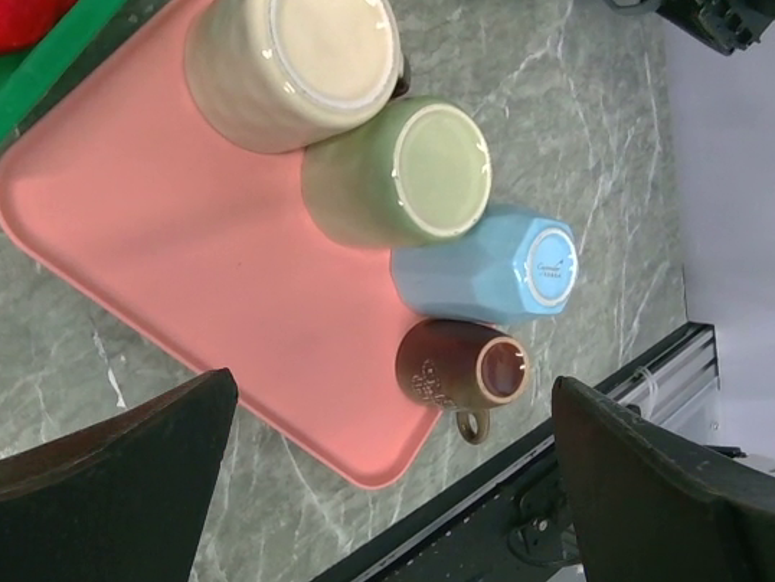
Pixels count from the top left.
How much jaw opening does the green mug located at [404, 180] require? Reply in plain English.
It's about 0.075 m across.
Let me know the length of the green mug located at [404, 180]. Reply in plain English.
Maybe 0.114 m.
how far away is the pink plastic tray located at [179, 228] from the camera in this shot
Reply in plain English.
Roughly 0.312 m.
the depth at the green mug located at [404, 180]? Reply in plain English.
0.293 m or so.
